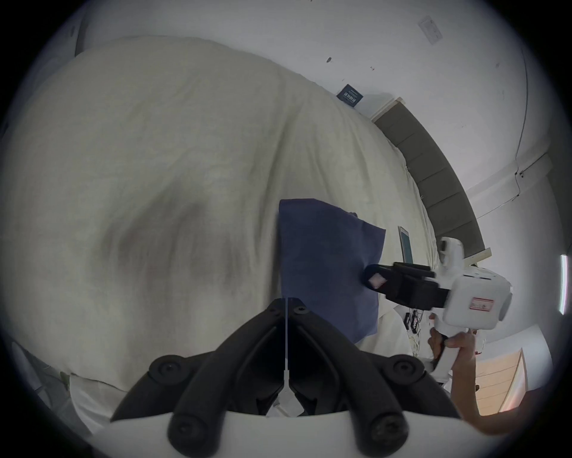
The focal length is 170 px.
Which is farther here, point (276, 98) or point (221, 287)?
point (276, 98)

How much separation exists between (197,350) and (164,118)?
12.32 inches

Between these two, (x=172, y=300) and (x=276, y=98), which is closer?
(x=172, y=300)

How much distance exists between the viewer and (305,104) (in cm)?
43.9

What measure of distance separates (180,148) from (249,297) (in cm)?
21.1

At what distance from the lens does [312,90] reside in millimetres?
580

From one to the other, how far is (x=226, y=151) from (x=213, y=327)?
22.6cm

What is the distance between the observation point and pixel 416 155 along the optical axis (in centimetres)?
76.7

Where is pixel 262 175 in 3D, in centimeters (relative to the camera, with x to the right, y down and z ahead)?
(-3.6, -8.0, 24.1)

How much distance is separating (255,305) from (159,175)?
7.44 inches

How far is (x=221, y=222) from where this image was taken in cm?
18.6

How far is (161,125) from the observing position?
0.568 feet

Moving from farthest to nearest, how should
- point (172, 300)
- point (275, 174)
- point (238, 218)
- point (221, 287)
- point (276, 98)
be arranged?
1. point (276, 98)
2. point (275, 174)
3. point (238, 218)
4. point (221, 287)
5. point (172, 300)

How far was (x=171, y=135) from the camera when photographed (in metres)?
0.18

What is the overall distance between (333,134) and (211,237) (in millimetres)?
458

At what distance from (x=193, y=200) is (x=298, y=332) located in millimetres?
173

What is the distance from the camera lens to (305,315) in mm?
83

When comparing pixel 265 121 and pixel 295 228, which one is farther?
pixel 265 121

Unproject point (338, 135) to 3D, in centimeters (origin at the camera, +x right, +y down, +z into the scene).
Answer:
(16.6, -29.9, 46.7)

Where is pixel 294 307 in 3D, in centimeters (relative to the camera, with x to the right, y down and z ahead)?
(0.5, 4.5, 9.2)

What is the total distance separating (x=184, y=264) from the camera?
0.491 ft

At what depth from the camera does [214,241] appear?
17.5 centimetres

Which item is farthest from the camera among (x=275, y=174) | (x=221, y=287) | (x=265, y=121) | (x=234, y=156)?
(x=265, y=121)
